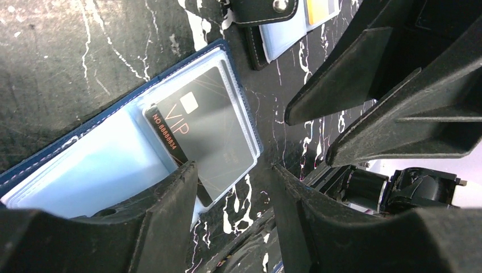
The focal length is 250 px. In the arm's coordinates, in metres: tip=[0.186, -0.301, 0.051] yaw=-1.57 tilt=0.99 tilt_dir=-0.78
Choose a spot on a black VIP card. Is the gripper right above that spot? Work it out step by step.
Black VIP card: at (193, 119)
Where the gripper would land: (203, 158)
Error right in the picture ≈ -0.008 m
Error up in the picture ≈ 0.028 m
Picture right, in the arm's axes = (cos(yaw), sin(yaw)) = (cos(-1.57), sin(-1.57)) = (0.001, -1.000)
Picture up, in the arm's axes = (-sin(yaw), cos(yaw)) = (1.000, 0.001)
Move = error right · picture right + error up · picture up = -0.008 · (0.001, -1.000) + 0.028 · (1.000, 0.001) = (0.028, 0.008) m
Target = tip + move = (0.186, -0.301) + (0.028, 0.008) = (0.214, -0.293) m
Distance to move = √(0.028² + 0.008²) = 0.029 m
Lined up (within 0.02 m)? 0.029 ≥ 0.02, so no
